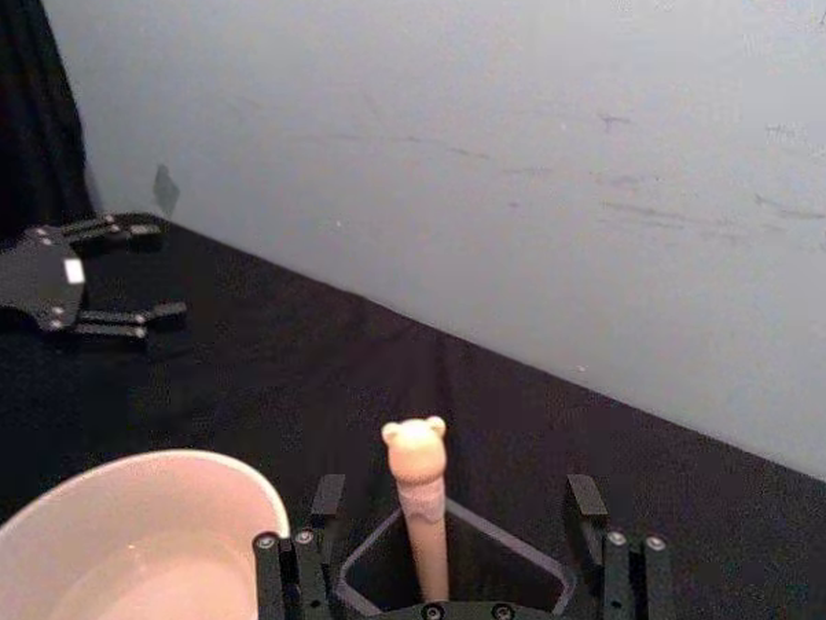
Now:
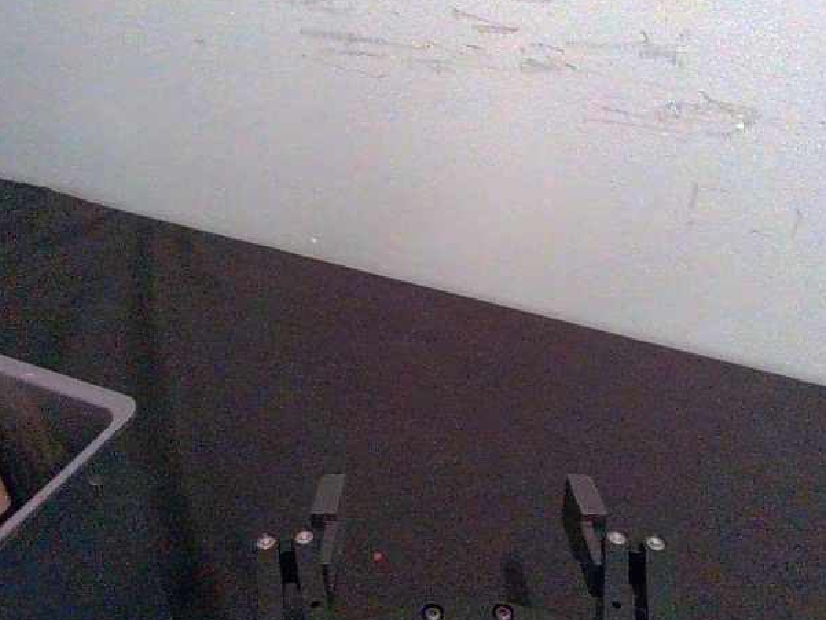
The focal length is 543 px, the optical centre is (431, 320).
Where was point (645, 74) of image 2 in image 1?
out of view
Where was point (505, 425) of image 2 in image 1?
[788, 595]
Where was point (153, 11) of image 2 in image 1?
[481, 182]
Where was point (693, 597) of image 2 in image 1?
out of view
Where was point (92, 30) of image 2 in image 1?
[430, 193]
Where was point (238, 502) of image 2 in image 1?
hidden
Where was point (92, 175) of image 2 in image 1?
[402, 292]
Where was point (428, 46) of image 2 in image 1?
[725, 223]
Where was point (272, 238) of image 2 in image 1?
[544, 360]
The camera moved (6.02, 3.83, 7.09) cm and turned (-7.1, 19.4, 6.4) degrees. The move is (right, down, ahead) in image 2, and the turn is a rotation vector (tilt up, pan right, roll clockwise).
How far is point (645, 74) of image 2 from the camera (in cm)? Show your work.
Same point in image 1: out of view, so can't triangulate
Estimated depth ≈ 30.5 cm
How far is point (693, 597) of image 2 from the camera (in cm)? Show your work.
Same point in image 1: out of view, so can't triangulate
Estimated depth ≈ 23.4 cm
